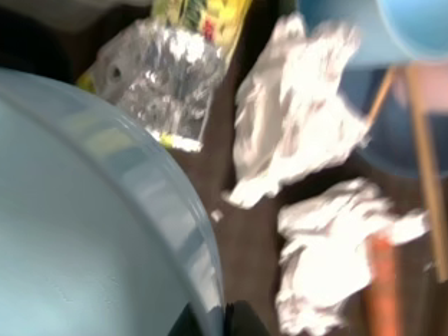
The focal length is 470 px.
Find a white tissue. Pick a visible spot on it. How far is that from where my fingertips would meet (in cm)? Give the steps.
Where the fingertips would meet: at (209, 323), depth: about 9.5 cm
White tissue: at (302, 129), depth: about 22.6 cm
Ahead = object depth - fingertip depth = 22.6 - 9.5 = 13.1 cm
Right of the fingertips: about 4.3 cm
Down from the fingertips: about -4.7 cm
Straight-line distance = sqrt(ahead^2 + right^2 + down^2) = sqrt(13.1^2 + 4.3^2 + (-4.7)^2) = 14.6 cm
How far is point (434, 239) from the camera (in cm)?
27.2
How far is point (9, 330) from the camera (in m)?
0.127
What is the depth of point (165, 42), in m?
0.257
